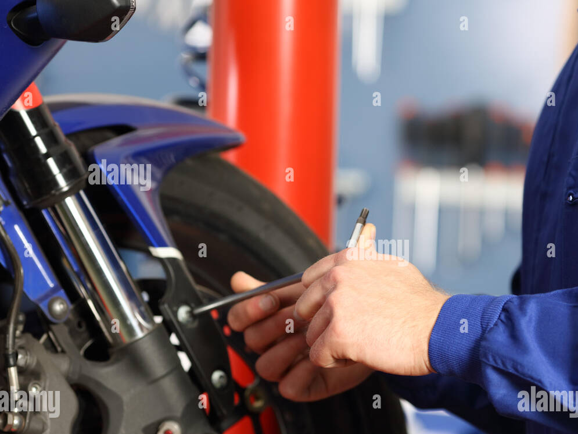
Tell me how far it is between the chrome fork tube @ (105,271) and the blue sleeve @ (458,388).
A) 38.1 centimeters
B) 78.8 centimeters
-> A)
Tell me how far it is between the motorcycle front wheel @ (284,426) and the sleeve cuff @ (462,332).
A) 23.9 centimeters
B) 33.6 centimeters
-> B)
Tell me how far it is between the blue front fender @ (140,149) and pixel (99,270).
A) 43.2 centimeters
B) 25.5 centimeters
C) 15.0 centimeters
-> C)
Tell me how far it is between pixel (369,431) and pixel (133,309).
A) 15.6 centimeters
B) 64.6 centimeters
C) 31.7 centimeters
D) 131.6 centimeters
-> C)
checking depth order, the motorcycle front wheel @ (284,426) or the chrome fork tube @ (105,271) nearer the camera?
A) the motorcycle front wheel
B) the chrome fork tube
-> B)
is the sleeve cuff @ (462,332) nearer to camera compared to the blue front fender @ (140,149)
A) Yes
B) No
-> A)
